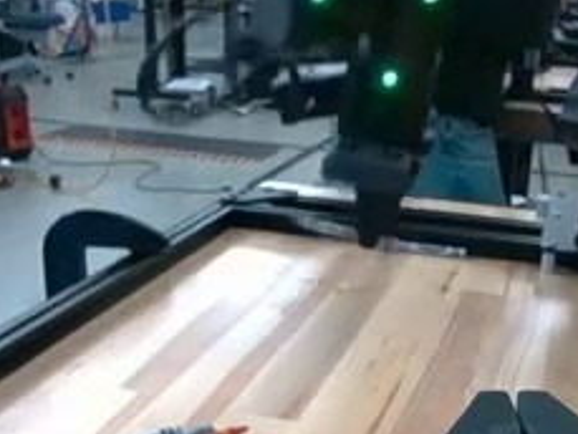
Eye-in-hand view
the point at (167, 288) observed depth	67.9 cm.
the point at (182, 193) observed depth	441.7 cm.
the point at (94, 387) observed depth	51.8 cm.
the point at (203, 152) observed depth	530.6 cm.
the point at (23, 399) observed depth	50.5 cm.
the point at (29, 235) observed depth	377.8 cm.
